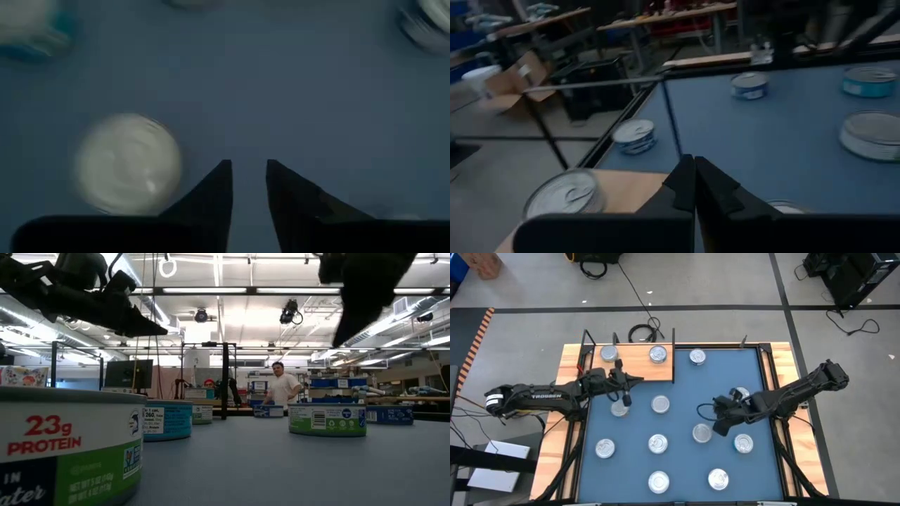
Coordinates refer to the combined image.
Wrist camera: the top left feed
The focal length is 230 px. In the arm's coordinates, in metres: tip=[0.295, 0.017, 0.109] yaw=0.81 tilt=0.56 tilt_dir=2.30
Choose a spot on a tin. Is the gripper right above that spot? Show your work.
Tin: pixel (126, 165)
Going straight down, the gripper lands at: (231, 171)
Offset right in the picture: about -0.089 m
Offset up in the picture: about 0.004 m
Picture right, in the arm's axes = (cos(yaw), sin(yaw)) = (cos(0.81), sin(0.81)) = (0.689, 0.724)
Picture up, in the arm's axes = (-sin(yaw), cos(yaw)) = (-0.724, 0.689)
Move = offset right * picture right + offset up * picture up = -0.089 * (0.689, 0.724) + 0.004 * (-0.724, 0.689) = (-0.064, -0.062) m
Goal = tip + move = (0.295, 0.017) + (-0.064, -0.062) = (0.231, -0.045) m
Distance to move = sqrt((-0.064)^2 + (-0.062)^2) = 0.089 m
Lined up (within 0.02 m)? 0.089 >= 0.02, so no
